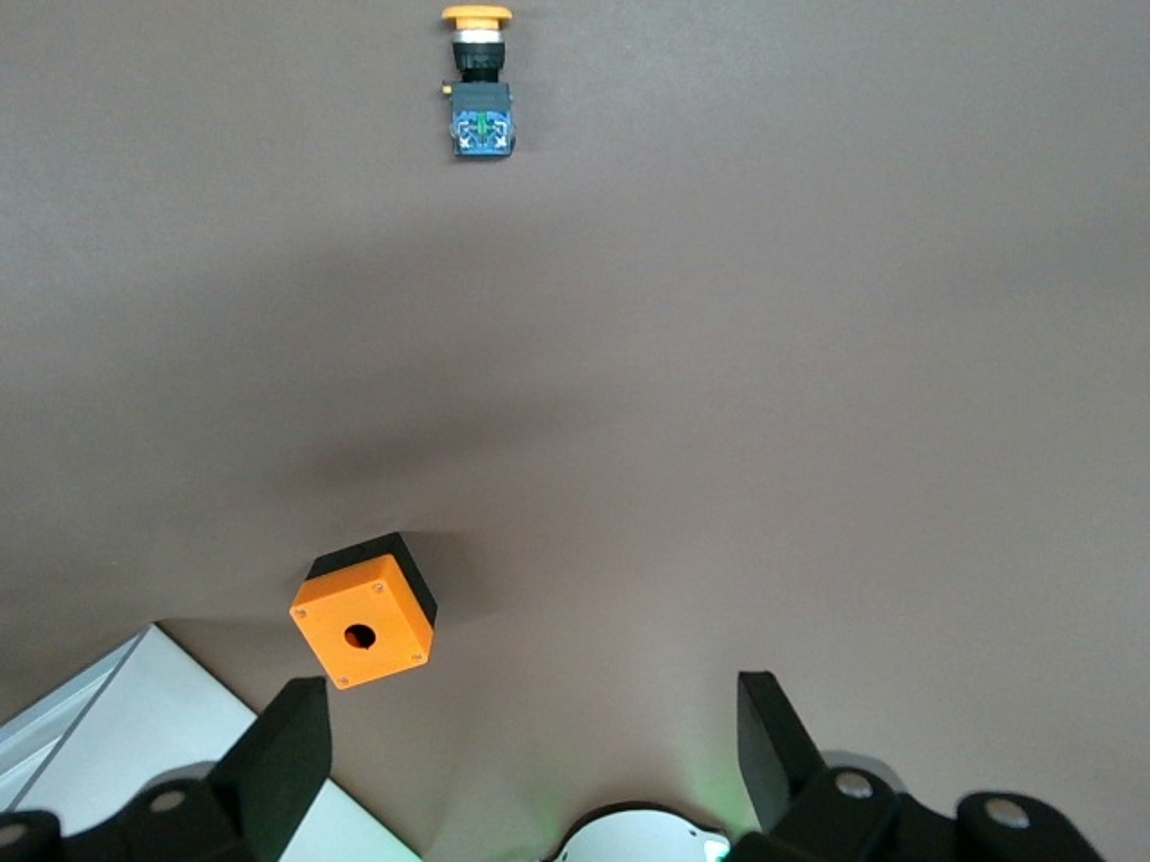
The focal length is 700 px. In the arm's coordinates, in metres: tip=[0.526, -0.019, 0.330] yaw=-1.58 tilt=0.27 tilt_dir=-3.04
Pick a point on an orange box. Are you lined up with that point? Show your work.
Orange box: at (365, 609)
Where the gripper would land: (541, 337)
Error right in the picture: about -0.125 m
Error up in the picture: about -0.170 m
Picture right, in the arm's axes = (cos(yaw), sin(yaw)) = (cos(-1.58), sin(-1.58)) = (-0.009, -1.000)
Picture up, in the arm's axes = (-sin(yaw), cos(yaw)) = (1.000, -0.009)
Move = error right * picture right + error up * picture up = -0.125 * (-0.009, -1.000) + (-0.170) * (1.000, -0.009) = (-0.169, 0.127) m
Target = tip + move = (0.526, -0.019) + (-0.169, 0.127) = (0.357, 0.108) m
Distance to move = sqrt((-0.169)^2 + 0.127^2) = 0.211 m
Lined up (within 0.02 m)? 0.211 >= 0.02, so no
